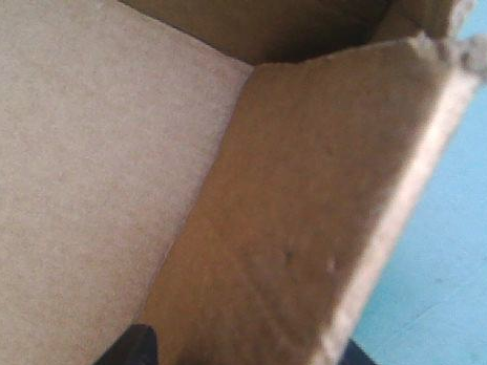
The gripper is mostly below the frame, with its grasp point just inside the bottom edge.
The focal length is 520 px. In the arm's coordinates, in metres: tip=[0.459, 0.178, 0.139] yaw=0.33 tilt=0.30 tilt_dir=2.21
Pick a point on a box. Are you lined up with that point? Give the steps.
Box: at (202, 170)
Where the gripper would land: (235, 363)
Gap right in the picture ≈ -0.016 m
Gap up in the picture ≈ 0.047 m
Picture right, in the arm's axes = (cos(yaw), sin(yaw)) = (cos(0.33), sin(0.33)) = (0.946, 0.324)
Picture up, in the arm's axes = (-sin(yaw), cos(yaw)) = (-0.324, 0.946)
Move = gap right × picture right + gap up × picture up = -0.016 × (0.946, 0.324) + 0.047 × (-0.324, 0.946) = (-0.030, 0.039) m
New position = tip + move = (0.459, 0.178) + (-0.030, 0.039) = (0.429, 0.217) m
Distance to move = √((-0.030)² + 0.039²) = 0.049 m
Lined up (within 0.02 m)? 0.049 ≥ 0.02, so no
